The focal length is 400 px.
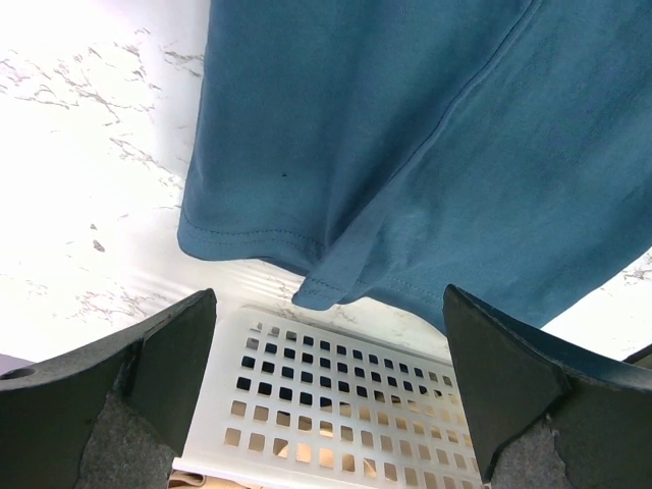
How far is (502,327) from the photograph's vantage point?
10.1 cm

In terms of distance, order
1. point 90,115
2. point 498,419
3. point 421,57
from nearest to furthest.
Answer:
1. point 498,419
2. point 421,57
3. point 90,115

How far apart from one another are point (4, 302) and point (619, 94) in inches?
14.36

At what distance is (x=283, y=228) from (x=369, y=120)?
0.07 meters

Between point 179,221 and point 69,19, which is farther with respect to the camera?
point 179,221

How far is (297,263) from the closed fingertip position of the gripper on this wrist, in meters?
0.06

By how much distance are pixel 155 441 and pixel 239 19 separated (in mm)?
126

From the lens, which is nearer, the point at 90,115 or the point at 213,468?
the point at 213,468

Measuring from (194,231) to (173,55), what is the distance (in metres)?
0.07

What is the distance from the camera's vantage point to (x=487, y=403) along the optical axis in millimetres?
107

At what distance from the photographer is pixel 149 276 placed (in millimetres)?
240

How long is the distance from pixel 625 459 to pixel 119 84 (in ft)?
0.62

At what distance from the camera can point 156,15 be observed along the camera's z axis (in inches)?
5.55

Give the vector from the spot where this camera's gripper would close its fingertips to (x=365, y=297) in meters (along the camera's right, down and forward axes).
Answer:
(0.021, 0.012, 0.085)

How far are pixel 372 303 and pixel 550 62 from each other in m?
0.15

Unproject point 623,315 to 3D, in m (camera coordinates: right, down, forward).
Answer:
(0.168, 0.040, 0.227)

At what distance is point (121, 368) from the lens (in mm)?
83

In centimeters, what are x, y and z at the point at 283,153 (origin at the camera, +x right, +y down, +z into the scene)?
(-2.0, -3.8, 16.4)

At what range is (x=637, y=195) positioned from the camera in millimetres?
170

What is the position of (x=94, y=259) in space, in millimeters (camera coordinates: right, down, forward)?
(-140, 8, 233)

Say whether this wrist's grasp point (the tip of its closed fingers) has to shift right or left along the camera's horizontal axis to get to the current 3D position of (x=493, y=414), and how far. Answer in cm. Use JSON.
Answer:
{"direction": "right", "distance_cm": 4.4}

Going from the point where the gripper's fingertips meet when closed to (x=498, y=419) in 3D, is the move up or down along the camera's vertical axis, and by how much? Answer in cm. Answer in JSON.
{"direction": "down", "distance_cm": 2.5}

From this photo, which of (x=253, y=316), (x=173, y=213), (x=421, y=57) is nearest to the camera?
(x=421, y=57)

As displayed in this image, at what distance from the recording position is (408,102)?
14.7 cm

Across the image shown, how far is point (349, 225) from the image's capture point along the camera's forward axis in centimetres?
17.7

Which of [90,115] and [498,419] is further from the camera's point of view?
[90,115]

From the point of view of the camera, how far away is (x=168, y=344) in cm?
10.6
